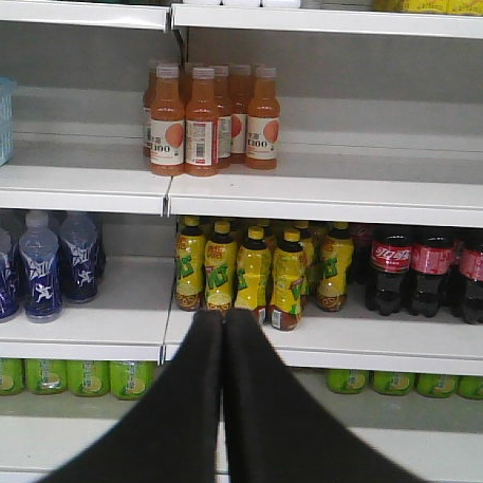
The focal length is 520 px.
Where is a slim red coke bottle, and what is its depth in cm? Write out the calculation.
Pixel: (390, 248)
Endpoints: (370, 267), (406, 272)
Size in the image = √((406 - 370)² + (272 - 267)²) = 36 px
Actual size ≈ 7.3 cm
Distance = focal length · actual size / size in the image = 520 · 7.3 / 36 = 105.4 cm
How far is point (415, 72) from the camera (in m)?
1.143
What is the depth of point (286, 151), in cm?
120.5
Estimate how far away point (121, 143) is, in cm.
119.7
